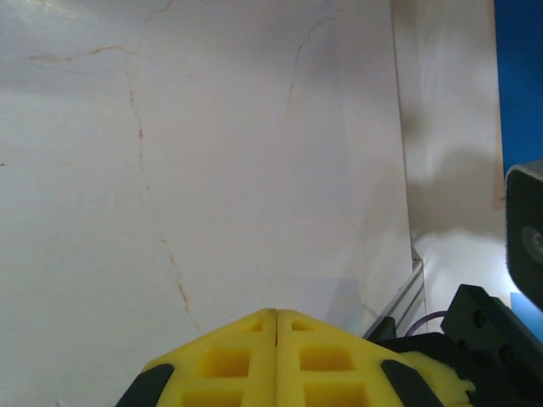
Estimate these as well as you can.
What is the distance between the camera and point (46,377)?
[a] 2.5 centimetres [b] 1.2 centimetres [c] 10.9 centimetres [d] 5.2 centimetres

c

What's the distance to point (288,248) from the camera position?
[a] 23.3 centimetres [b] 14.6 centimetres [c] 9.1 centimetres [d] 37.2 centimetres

a

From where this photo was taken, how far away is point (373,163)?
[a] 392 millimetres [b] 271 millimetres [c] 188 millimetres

a

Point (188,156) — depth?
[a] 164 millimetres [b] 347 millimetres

a

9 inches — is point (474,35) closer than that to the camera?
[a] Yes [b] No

b

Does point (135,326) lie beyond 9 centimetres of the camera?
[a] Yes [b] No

a

